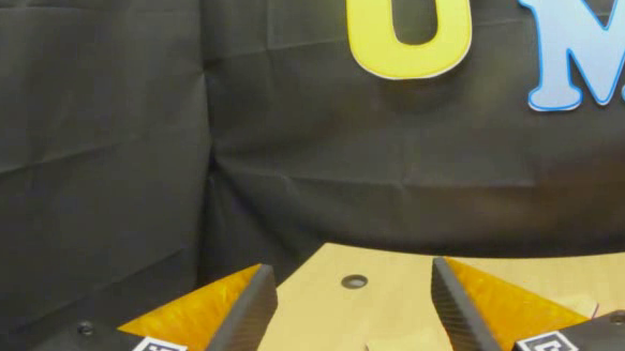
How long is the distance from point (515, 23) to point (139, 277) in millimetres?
1217

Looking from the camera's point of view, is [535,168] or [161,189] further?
[161,189]

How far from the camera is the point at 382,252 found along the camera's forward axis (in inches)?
33.94

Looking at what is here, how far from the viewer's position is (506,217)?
0.70 m

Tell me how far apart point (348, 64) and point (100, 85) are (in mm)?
693

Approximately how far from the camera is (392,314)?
0.62 m

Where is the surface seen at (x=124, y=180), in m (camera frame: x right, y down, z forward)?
(-0.515, 0.039, 0.849)

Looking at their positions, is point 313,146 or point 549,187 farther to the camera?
point 313,146

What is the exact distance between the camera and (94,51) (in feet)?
2.51

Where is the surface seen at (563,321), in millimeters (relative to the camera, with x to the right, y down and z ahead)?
(77, 61, 81)

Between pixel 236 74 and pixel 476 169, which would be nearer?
pixel 476 169

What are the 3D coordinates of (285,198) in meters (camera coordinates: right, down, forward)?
(-0.079, 0.078, 1.005)

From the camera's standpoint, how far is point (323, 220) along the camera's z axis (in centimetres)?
96.3

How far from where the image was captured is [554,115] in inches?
23.42

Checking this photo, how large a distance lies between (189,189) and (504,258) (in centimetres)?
91.2

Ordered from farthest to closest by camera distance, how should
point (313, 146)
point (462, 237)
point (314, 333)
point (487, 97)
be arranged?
point (313, 146) → point (462, 237) → point (487, 97) → point (314, 333)

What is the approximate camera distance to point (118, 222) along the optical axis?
0.82m

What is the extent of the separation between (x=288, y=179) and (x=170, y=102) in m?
0.46

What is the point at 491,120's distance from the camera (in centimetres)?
67.7

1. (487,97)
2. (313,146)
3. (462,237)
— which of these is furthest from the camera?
(313,146)

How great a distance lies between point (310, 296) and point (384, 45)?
69.6 centimetres

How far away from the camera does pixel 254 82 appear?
39.30 inches

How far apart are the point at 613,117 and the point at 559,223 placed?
30.2 cm
